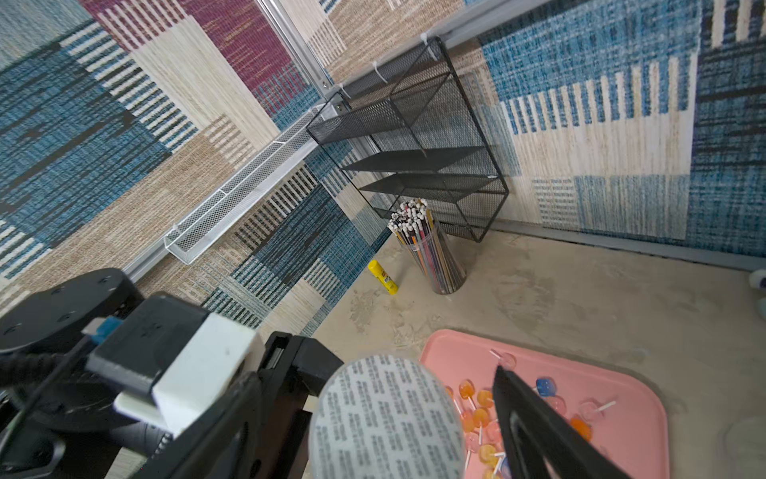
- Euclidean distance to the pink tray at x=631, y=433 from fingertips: 15 in.
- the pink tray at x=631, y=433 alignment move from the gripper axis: 11 in right, 9 in down.
